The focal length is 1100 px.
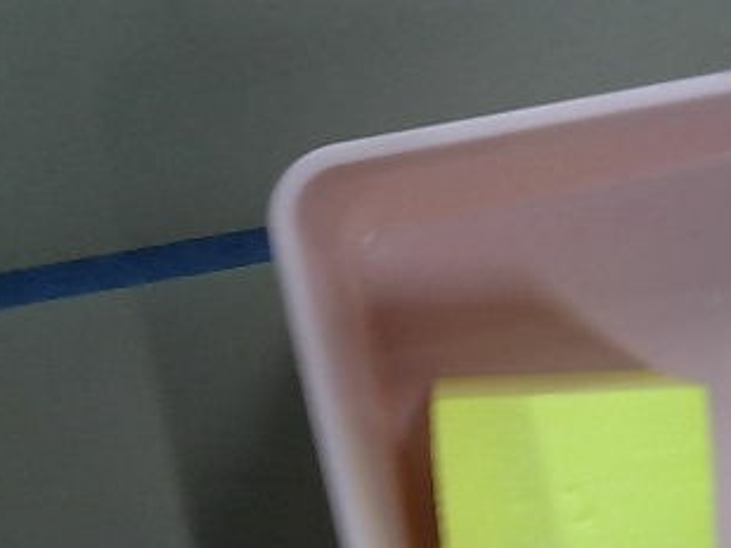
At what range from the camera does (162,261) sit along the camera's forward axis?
31.7 centimetres

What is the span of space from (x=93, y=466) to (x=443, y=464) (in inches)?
4.51

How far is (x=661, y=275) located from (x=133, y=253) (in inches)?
5.87

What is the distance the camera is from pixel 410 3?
0.316 metres

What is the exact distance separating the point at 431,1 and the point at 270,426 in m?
0.130

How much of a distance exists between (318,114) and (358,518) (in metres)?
0.134

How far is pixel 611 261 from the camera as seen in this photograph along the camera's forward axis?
309 mm

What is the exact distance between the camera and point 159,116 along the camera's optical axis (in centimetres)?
31.8

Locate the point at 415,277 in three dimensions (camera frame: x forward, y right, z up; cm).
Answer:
(31.1, 1.4, -0.1)

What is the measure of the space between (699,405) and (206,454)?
139 millimetres

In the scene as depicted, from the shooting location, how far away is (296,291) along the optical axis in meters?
0.216

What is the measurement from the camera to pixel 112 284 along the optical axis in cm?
31.7

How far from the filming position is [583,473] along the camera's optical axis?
248 millimetres

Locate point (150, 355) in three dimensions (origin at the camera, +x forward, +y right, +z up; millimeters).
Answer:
(316, -60, -23)

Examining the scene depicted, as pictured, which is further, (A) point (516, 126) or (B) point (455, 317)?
(B) point (455, 317)

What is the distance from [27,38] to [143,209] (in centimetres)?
5.8

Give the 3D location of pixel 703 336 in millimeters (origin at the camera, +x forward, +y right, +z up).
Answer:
(307, 96, -18)

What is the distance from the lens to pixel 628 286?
308 mm

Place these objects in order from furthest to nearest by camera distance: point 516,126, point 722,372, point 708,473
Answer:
point 722,372, point 708,473, point 516,126

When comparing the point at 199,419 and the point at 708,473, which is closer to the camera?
the point at 708,473

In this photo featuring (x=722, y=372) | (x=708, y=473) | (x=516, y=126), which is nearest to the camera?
(x=516, y=126)

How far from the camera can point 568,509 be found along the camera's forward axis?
0.812 feet

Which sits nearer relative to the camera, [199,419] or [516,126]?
[516,126]
